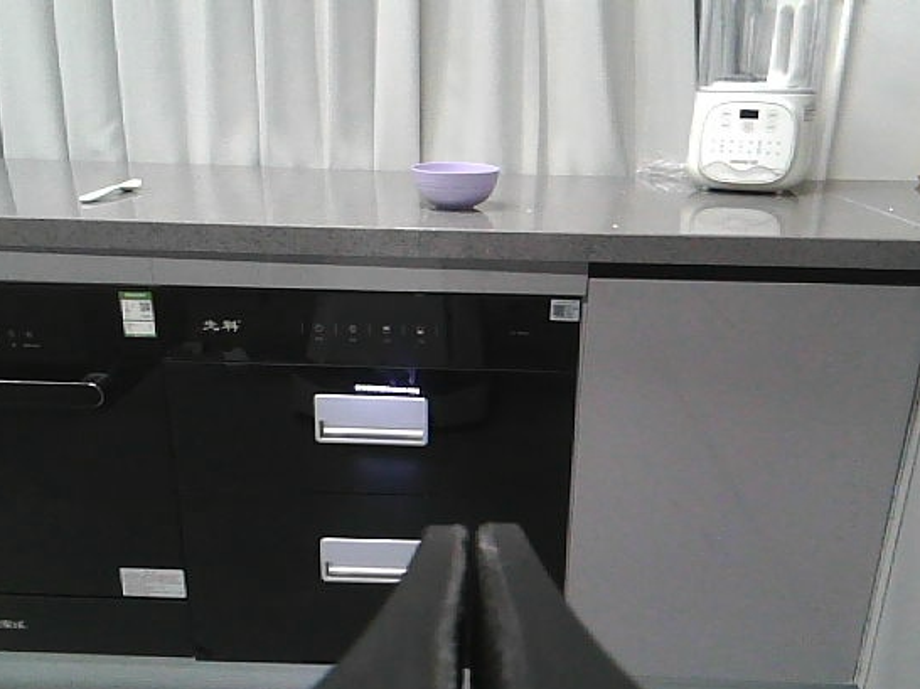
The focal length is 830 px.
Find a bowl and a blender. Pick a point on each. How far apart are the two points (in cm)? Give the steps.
Bowl: at (454, 186), depth ~ 118.4 cm
Blender: at (762, 59), depth ~ 143.1 cm
Offset in the image plane ~ 58.4 cm
Depth offset = 143.1 - 118.4 = 24.7 cm
Total distance = sqrt(offset in the image plane**2 + depth offset**2) = sqrt(58.4**2 + 24.7**2) = 63.4 cm
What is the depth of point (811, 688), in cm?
135.2
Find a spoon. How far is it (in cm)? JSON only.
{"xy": [132, 184], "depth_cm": 132.5}
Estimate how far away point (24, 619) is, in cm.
133.6
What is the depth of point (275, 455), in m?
1.225
